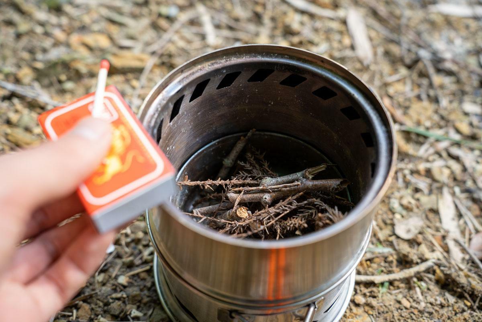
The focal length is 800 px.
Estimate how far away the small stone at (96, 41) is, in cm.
56.5
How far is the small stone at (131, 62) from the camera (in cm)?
54.2
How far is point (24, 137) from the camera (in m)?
0.48
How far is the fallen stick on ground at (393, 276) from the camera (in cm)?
43.8
